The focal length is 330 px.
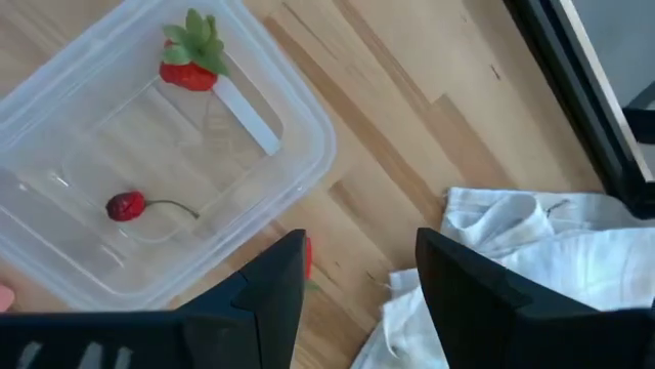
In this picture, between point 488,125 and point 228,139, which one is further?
point 488,125

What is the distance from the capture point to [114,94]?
0.198 m

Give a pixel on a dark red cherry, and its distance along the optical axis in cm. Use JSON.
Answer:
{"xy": [128, 206], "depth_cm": 21.0}

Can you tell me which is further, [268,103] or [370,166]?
[370,166]

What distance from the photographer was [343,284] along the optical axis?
0.269 meters

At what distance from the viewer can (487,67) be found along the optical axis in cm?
24.7

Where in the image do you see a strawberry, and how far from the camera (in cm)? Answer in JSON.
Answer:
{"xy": [189, 64], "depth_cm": 19.3}

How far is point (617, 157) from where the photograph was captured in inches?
10.19

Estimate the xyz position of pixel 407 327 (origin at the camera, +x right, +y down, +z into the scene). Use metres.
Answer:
(0.064, 0.116, 0.275)

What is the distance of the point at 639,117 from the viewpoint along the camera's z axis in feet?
0.824

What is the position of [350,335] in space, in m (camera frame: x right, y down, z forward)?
(0.017, 0.127, 0.285)

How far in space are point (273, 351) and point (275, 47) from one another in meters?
0.189

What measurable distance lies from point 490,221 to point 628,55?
0.172m

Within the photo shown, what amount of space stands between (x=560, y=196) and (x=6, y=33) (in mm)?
392

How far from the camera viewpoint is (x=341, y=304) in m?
0.274

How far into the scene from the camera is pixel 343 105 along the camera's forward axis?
0.231m

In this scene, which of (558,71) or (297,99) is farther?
(558,71)

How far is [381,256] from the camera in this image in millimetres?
270

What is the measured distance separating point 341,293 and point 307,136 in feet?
0.429
